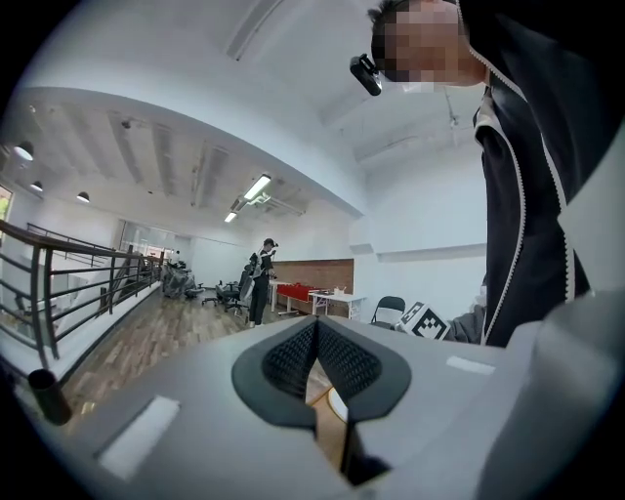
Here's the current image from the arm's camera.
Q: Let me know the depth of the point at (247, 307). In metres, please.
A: about 3.46 m
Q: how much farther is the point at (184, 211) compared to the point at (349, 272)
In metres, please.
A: about 1.43 m
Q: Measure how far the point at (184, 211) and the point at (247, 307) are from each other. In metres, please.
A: about 4.24 m
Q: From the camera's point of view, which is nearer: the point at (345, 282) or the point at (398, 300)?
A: the point at (398, 300)
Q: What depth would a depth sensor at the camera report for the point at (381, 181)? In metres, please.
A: about 2.44 m
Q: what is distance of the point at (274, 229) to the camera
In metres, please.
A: about 4.94 m
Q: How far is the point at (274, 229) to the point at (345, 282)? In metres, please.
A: about 3.12 m
